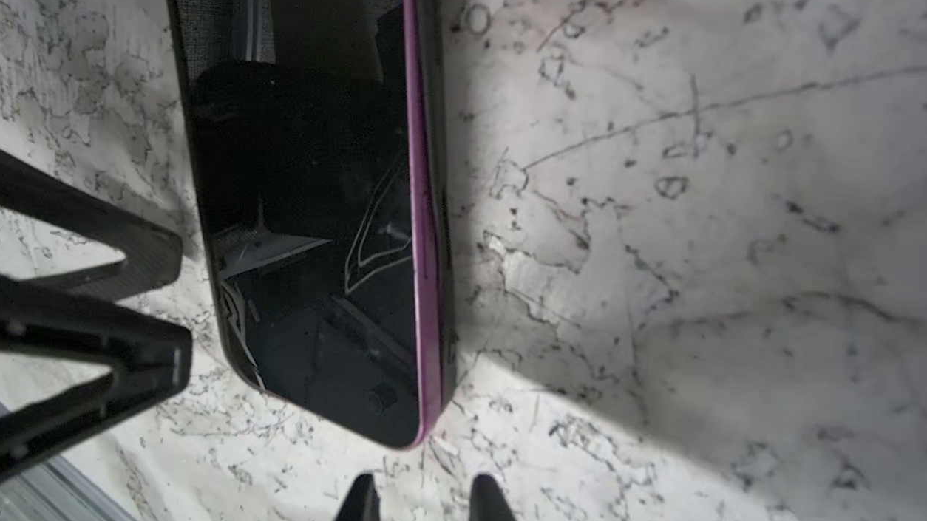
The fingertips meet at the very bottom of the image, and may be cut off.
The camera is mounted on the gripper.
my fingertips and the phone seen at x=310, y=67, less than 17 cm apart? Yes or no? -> Yes.
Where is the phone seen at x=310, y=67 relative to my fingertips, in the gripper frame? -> Left: 2.4 cm / up: 6.7 cm / forward: 5.1 cm.
